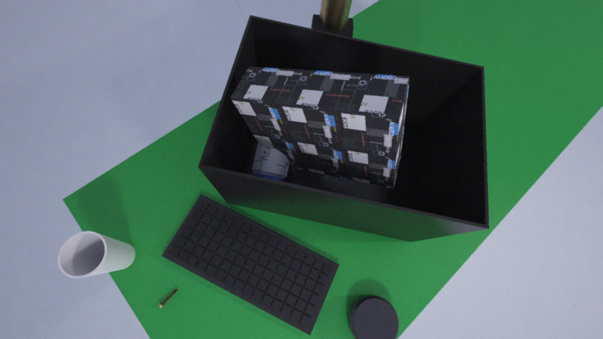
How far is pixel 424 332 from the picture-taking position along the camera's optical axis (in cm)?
121.1

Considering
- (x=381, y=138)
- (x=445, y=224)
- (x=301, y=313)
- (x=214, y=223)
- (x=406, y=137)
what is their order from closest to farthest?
(x=381, y=138) < (x=445, y=224) < (x=301, y=313) < (x=214, y=223) < (x=406, y=137)

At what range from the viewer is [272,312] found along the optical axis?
1.611ft

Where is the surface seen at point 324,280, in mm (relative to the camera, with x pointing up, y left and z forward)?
(-204, -43, 512)

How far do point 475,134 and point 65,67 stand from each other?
1.91 meters

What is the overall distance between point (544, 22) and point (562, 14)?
0.254 feet

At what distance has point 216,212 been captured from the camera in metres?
0.54

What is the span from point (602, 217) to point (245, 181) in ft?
6.52

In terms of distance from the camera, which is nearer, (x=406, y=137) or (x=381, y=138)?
(x=381, y=138)

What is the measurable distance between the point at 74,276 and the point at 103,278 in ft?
3.21

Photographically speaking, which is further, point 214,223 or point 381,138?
point 214,223

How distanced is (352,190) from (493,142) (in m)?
0.37

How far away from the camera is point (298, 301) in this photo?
49.7 centimetres

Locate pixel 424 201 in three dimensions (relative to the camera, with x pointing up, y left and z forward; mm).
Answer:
(-62, -237, 538)

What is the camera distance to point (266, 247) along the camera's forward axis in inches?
20.58

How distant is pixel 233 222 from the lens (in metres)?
0.54

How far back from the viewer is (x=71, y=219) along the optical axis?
1.24 metres

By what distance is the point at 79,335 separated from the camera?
110.5 cm

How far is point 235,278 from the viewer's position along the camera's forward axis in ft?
1.64

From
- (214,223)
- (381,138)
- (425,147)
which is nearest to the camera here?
(381,138)

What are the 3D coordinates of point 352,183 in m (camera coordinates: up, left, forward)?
(-0.031, -0.108, 0.592)

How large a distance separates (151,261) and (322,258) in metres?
0.32
